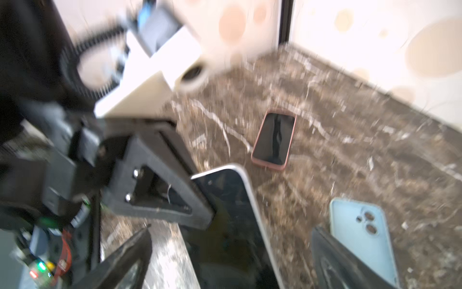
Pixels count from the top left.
1. Distance of the blue case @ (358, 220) from the lens?
(1) 3.8 in
(2) 10.3 in
(3) 17.1 in
(4) 6.2 in
(2)
2. how much further does the gripper need to advance to be level with the pink-cased phone
(1) 24.8 in
(2) 14.1 in
(2)
3. State the lateral offset of the blue case with respect to the gripper tips.
(1) 8.3 in to the right
(2) 8.3 in to the left
(1)
4. does the gripper need to shift left to line up with the pink-cased phone
(1) Yes
(2) No
(2)
